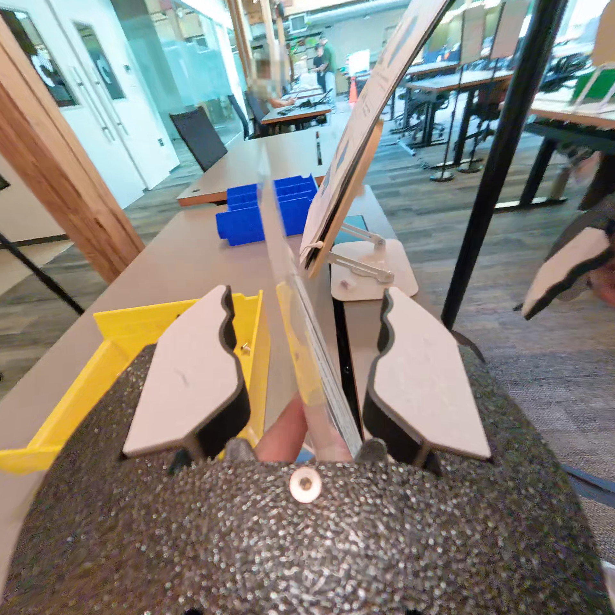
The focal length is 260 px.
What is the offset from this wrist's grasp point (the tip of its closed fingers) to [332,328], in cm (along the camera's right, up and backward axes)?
(4.5, -4.7, -31.6)

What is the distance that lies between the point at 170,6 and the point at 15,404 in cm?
672.2

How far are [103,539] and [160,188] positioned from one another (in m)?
5.303

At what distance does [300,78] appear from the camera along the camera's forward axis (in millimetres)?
4978

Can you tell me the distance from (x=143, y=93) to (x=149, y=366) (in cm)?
633.2

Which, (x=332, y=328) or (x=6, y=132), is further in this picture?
(x=6, y=132)

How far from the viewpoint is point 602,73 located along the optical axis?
49.93 inches

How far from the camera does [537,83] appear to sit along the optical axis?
49.1 cm

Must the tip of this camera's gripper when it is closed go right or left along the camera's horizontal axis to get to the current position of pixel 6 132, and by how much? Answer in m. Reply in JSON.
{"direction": "left", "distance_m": 0.978}

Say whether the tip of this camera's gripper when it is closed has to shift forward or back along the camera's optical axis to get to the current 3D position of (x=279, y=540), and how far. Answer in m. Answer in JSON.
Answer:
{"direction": "back", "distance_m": 0.101}

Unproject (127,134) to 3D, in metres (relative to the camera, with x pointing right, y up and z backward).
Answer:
(-2.746, 2.653, -3.947)

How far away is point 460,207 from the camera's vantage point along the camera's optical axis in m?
2.263

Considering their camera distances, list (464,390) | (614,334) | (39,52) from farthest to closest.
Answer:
(39,52) → (614,334) → (464,390)

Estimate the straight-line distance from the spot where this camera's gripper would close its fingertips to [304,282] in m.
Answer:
0.431

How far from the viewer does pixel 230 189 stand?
2.744 feet

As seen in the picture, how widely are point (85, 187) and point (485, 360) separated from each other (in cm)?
173.0

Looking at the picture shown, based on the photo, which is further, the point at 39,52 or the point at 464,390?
the point at 39,52

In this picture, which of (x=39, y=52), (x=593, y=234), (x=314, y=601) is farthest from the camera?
(x=39, y=52)

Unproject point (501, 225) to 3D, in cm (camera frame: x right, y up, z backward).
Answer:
(146.7, 62.3, -194.8)

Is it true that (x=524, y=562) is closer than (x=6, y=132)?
Yes

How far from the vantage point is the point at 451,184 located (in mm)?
2648

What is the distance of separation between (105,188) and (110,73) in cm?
442.0

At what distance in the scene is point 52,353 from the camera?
512 millimetres

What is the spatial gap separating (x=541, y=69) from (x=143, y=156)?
17.472ft

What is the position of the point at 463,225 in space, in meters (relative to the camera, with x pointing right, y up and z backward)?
(1.229, 0.649, -2.031)

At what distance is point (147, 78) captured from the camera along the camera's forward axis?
446.4cm

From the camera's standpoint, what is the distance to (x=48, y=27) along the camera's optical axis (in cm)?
293.8
